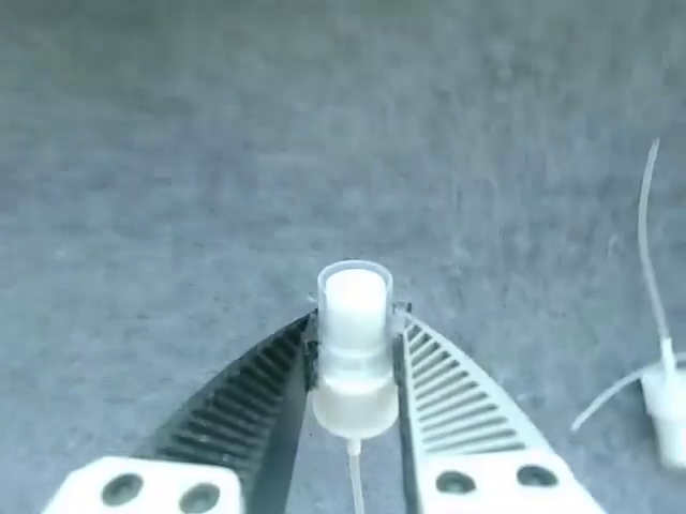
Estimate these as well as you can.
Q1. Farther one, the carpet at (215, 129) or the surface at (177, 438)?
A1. carpet at (215, 129)

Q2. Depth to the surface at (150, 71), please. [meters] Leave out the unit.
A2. 0.307

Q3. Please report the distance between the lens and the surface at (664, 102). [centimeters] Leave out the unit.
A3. 23.2

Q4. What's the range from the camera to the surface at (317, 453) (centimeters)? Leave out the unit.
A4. 28.6

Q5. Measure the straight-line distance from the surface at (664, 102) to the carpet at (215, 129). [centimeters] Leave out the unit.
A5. 24.1

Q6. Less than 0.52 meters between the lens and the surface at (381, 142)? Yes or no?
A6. Yes.

